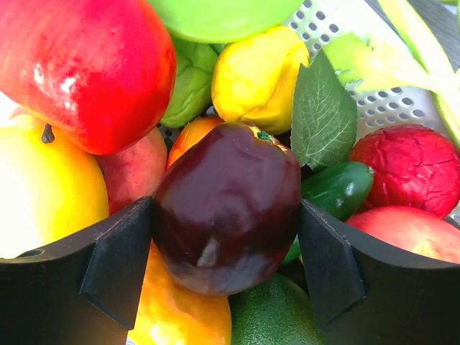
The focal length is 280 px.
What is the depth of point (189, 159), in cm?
12.6
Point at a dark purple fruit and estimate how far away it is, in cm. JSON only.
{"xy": [227, 200], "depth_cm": 11.2}
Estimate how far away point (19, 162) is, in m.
0.119
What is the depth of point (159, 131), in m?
0.199
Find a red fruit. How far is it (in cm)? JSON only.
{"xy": [414, 162], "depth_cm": 15.3}
